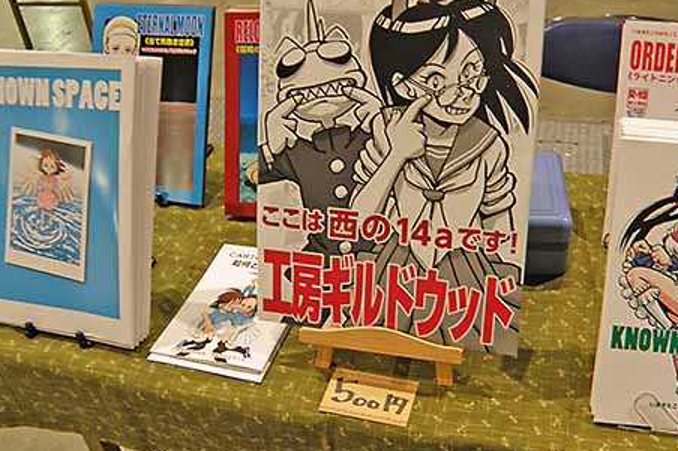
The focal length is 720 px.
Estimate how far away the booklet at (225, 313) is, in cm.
82.5
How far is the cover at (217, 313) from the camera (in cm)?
82.5
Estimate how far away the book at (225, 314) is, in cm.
82.5
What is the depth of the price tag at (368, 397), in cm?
71.2
